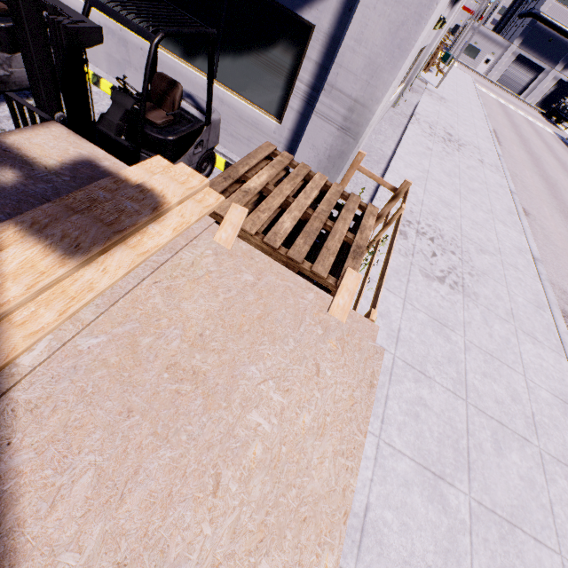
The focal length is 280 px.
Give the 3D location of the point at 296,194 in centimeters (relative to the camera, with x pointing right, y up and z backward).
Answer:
(20, 139, -442)

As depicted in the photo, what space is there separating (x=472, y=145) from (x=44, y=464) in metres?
18.4

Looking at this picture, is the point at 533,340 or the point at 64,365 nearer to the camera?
the point at 64,365

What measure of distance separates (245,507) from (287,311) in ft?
3.38

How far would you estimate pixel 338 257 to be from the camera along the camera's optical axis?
3.85m

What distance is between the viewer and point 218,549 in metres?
1.08

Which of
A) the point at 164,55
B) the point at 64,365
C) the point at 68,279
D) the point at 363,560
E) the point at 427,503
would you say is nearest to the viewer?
the point at 64,365

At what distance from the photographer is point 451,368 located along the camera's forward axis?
4.47 meters

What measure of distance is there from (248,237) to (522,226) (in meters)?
10.9

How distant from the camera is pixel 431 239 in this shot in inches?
267

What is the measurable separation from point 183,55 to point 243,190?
4035 millimetres

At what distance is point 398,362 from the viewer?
4.15m

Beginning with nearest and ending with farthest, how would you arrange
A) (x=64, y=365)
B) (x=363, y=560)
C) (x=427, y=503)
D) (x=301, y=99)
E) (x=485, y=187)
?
1. (x=64, y=365)
2. (x=363, y=560)
3. (x=427, y=503)
4. (x=301, y=99)
5. (x=485, y=187)

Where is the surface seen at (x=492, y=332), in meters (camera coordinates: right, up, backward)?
(3.99, -0.93, -5.44)

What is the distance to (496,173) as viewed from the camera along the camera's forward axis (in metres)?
12.7

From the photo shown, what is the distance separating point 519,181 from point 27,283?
1941 cm

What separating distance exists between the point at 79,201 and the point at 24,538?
168 centimetres

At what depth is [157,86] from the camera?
3.93 m

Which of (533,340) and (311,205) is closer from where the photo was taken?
(311,205)

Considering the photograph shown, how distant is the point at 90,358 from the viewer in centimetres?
129

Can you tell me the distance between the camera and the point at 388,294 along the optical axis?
16.4 feet

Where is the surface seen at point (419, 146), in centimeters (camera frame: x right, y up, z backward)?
(517, 524, -1085)
